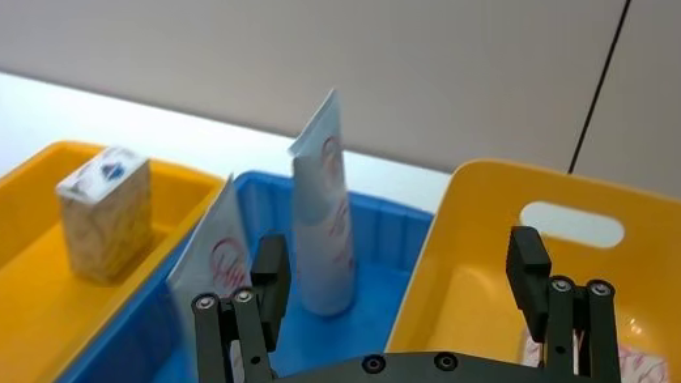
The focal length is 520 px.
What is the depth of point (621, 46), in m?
0.458
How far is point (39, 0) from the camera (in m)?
0.610
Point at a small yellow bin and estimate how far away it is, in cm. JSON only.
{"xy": [30, 314], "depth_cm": 38.7}
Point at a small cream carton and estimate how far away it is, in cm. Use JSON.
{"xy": [106, 196], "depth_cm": 35.6}
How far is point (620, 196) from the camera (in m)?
0.366
